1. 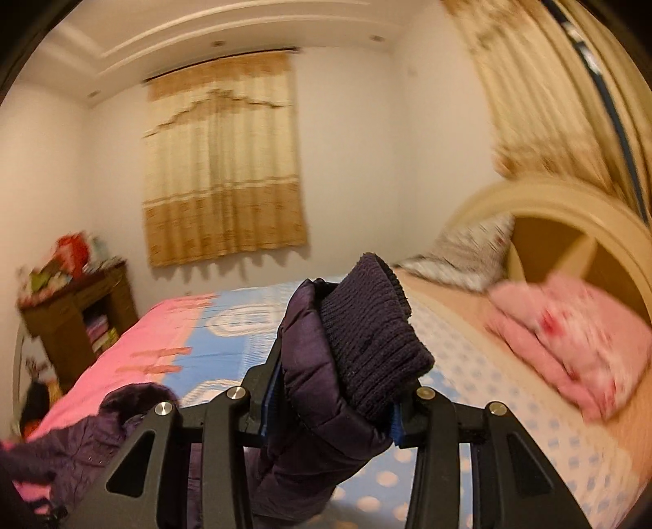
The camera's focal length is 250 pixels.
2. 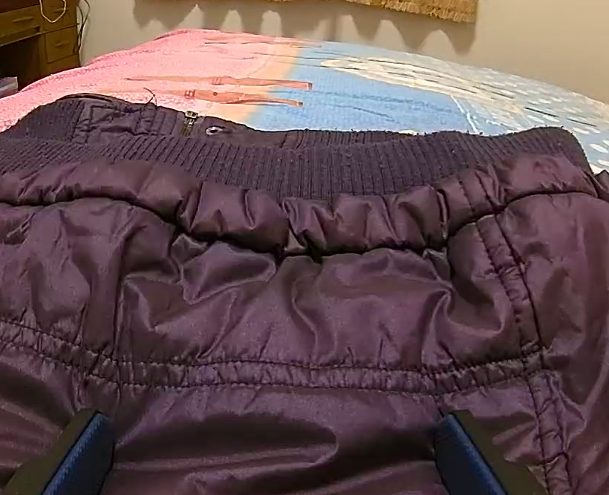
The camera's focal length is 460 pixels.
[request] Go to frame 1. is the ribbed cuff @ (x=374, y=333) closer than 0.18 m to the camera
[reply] yep
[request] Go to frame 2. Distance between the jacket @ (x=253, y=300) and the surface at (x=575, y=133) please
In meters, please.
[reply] 0.7
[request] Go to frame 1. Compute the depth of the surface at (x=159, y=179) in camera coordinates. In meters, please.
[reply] 1.8
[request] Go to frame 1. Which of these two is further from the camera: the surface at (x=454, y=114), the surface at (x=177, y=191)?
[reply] surface at (x=177, y=191)
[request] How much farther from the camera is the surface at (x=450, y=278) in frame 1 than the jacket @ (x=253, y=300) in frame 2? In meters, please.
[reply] 1.0
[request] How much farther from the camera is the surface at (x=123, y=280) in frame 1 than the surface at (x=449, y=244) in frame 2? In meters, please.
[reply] 1.7
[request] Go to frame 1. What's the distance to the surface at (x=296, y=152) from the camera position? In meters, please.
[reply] 2.0
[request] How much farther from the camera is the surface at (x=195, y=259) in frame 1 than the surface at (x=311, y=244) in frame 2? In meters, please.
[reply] 1.9
